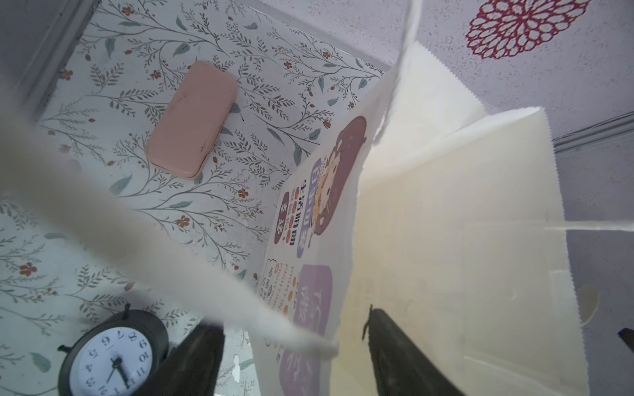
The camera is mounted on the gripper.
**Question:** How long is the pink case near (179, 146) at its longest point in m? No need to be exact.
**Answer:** 0.16

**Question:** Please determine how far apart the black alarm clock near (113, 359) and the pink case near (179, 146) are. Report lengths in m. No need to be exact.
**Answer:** 0.24

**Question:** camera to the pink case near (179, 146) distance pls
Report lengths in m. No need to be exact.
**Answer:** 0.30

